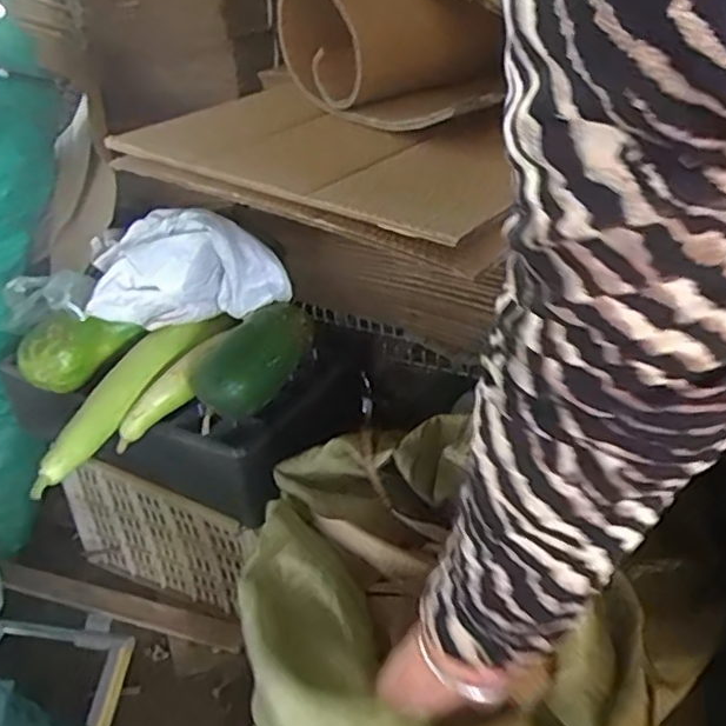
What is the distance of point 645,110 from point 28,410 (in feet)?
3.725

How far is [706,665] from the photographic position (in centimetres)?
56.4

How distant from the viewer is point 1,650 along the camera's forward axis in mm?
941

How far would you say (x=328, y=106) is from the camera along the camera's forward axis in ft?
2.368

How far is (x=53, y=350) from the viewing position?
3.082 ft

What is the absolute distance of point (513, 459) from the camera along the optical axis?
1.134ft

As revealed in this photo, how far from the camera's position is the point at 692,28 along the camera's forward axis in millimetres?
147

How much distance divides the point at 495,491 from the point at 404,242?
209 mm

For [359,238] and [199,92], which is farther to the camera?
[199,92]

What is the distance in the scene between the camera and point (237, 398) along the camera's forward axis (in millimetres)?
883

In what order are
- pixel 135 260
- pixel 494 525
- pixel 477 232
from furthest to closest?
pixel 135 260, pixel 477 232, pixel 494 525

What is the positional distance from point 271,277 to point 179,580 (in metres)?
0.518

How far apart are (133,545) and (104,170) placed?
627mm

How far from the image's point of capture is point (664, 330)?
23.3 centimetres

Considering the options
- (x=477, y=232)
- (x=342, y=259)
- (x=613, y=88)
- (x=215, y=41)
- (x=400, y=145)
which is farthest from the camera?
(x=215, y=41)

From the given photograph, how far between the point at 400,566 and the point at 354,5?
20.70 inches

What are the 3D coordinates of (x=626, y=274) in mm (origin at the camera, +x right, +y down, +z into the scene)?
(83, -28, 218)

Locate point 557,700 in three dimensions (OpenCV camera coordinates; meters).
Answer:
(0.129, 0.224, 0.460)

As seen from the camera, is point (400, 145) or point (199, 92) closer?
point (400, 145)

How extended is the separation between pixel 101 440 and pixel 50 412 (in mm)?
334

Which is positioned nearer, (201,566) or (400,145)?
(400,145)

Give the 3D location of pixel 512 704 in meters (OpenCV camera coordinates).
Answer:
(0.098, 0.223, 0.454)

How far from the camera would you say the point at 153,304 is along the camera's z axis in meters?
0.967
